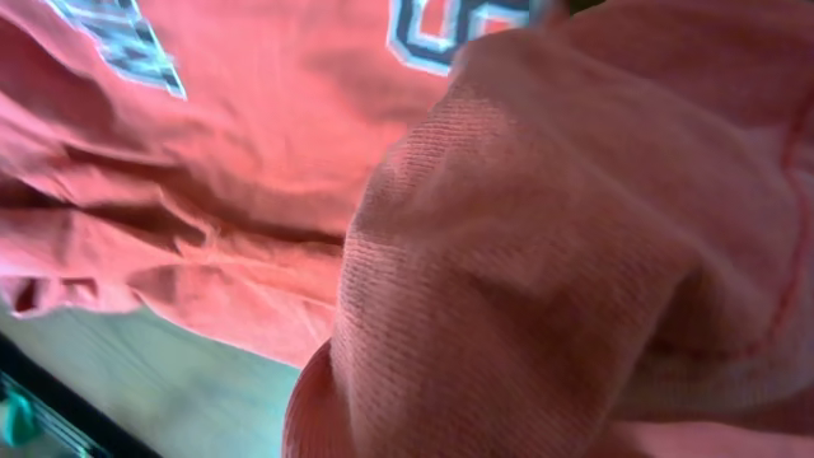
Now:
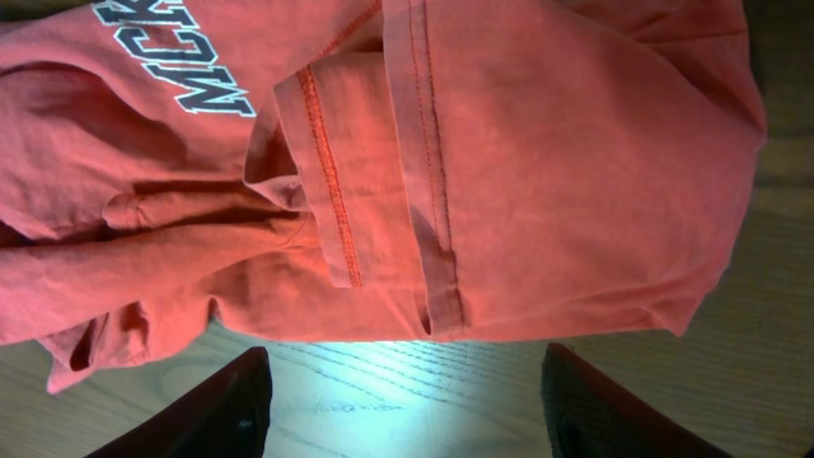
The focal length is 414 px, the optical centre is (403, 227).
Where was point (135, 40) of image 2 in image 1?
out of view
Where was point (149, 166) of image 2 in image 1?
[65, 131]
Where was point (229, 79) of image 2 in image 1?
[153, 39]
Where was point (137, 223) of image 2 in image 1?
[61, 195]
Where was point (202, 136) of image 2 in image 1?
[132, 104]
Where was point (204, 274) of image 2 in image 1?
[117, 268]
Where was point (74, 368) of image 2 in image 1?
[19, 308]
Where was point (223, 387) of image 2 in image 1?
on the gripper
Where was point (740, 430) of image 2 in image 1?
out of view
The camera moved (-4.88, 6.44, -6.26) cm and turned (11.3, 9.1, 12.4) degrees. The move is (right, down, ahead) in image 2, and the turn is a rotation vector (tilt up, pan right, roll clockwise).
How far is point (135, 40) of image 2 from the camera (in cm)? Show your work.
In image 1: out of view, so can't triangulate
Estimated depth ≈ 21.7 cm
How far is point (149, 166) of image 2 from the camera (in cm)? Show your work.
In image 1: (65, 131)
Lens distortion: small
Without the rotation = (65, 131) rotated by (-11.3, -9.1, -12.4) degrees = (-64, 299)
Parallax in x = -64 − 149 = -213 px
Pixels from centre = -64 − 403 = -467 px
Depth = (focal length × move right − pixels from centre × move ahead) / parallax = (414 × (-4.88) − (-467) × (-6.26)) / (-213) = (-2020.32 − 2923.42) / (-213) = -4943.74 / (-213) = 23.2 cm
